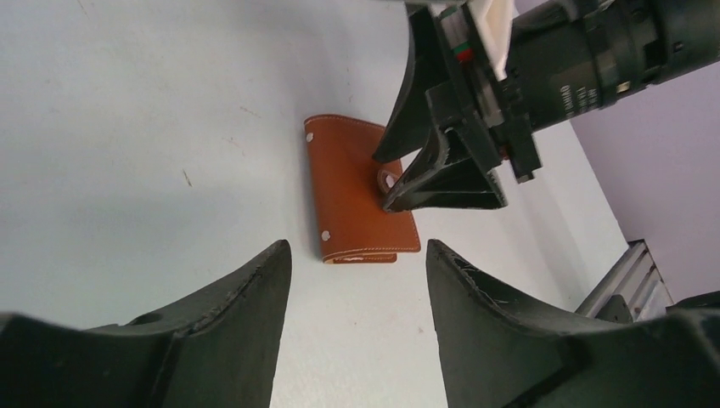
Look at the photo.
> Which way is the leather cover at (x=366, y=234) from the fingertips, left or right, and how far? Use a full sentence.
The lateral offset of the leather cover at (x=366, y=234) from the gripper fingertips is 0.2 inches right.
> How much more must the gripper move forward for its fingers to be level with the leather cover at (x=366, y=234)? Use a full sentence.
Along the tool axis, the leather cover at (x=366, y=234) sits beyond the tool tip by 2.3 inches.
